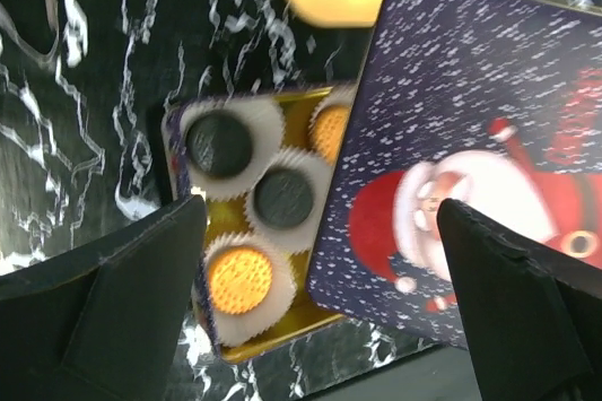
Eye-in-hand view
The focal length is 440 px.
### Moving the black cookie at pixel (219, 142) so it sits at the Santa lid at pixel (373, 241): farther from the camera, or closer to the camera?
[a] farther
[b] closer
[b]

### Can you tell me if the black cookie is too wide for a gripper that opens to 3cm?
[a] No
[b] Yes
[b]

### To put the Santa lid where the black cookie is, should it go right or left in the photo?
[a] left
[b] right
[a]

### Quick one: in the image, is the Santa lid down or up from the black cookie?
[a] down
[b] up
[a]

